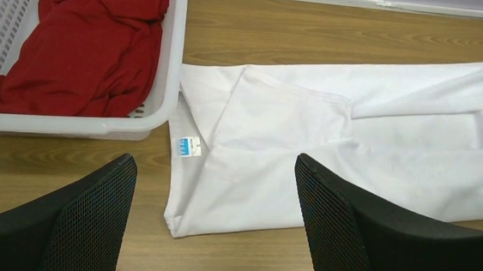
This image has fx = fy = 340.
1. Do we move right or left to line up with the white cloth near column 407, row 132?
right
